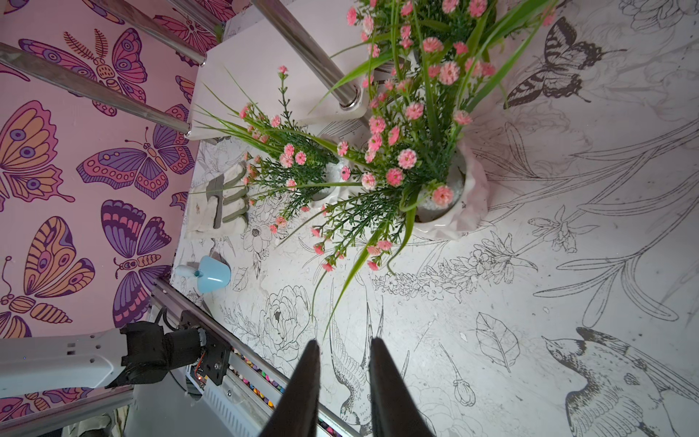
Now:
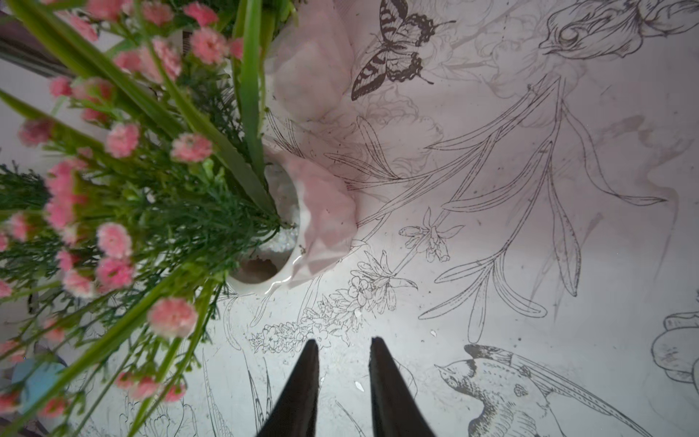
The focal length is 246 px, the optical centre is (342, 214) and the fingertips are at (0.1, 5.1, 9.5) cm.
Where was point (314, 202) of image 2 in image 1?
[476, 175]
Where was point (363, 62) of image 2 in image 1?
[521, 79]
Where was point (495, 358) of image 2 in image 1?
[609, 345]
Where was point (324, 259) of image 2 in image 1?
[466, 223]
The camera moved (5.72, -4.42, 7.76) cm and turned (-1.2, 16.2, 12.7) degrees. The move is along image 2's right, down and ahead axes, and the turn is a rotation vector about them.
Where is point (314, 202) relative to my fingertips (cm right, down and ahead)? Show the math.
Same point in image 1: (476, 175)
Lens distortion: small
With the camera's turn undone = (476, 175) rotated by (1.2, -16.2, -12.7) degrees = (386, 155)
Shift in x = 386 - 314 = 72 px
Pixels from centre = 386 - 342 = 44 px
Depth = (focal length * move right - pixels from centre * move ahead) / shift = (246 * 5.72 - 44 * 7.76) / 72 = (1407.12 - 341.44) / 72 = 1065.68 / 72 = 14.8 cm
Right of the camera = (x - centre x) * depth / focal length = (314 - 342) * 14.8 / 246 = -1.7 cm
Down from the camera = (y - centre y) * depth / focal length = (202 - 214) * 14.8 / 246 = -0.7 cm
From the fingertips = (right, down, depth) - fingertips = (-1.7, -0.7, 14.8) - (0.1, 5.1, 9.5) = (-1.8, -5.8, 5.3) cm
If I closed now, would that point be between the fingertips? no
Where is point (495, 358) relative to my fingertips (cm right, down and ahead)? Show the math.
Same point in image 1: (609, 345)
Lens distortion: small
With the camera's turn undone = (609, 345) rotated by (1.2, -16.2, -12.7) degrees = (505, 270)
Shift in y = 270 - 358 = -88 px
Pixels from centre = 270 - 214 = 56 px
Depth = (focal length * move down - pixels from centre * move ahead) / shift = (246 * (-4.42) - 56 * 7.76) / (-88) = (-1087.32 - 434.56) / (-88) = -1521.88 / (-88) = 17.3 cm
Right of the camera ≈ 10.8 cm
Down from the camera ≈ 9.4 cm
From the fingertips = (right, down, depth) - fingertips = (10.8, 9.4, 17.3) - (0.1, 5.1, 9.5) = (10.7, 4.3, 7.8) cm
If I closed now, would that point be between the fingertips? no
